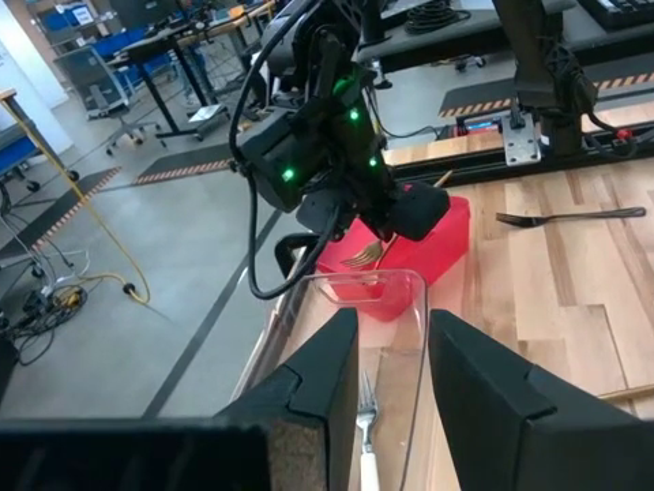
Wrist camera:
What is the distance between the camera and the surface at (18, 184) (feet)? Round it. 14 ft
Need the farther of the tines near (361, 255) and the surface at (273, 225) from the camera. the surface at (273, 225)
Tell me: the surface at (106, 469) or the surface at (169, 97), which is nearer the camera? the surface at (106, 469)
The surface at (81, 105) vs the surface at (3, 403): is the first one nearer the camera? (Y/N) N
